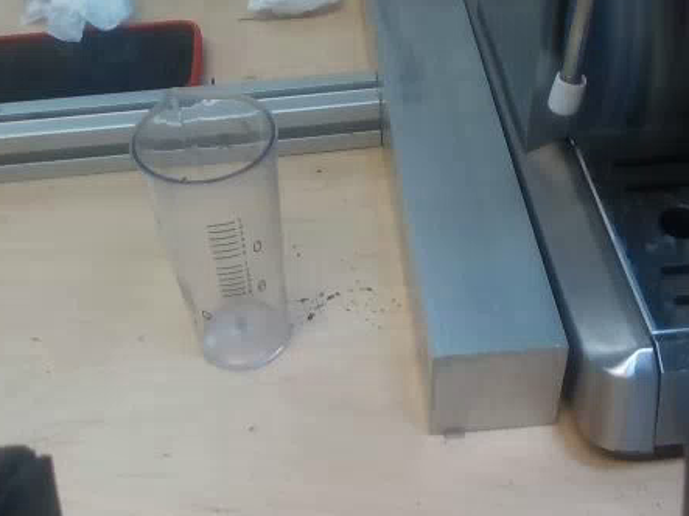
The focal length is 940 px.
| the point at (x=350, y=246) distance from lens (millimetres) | 455 |
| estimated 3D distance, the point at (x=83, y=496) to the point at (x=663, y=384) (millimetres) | 222 |
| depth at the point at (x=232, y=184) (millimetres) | 326 |
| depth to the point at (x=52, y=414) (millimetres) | 394 |
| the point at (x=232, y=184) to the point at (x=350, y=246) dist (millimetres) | 137 |
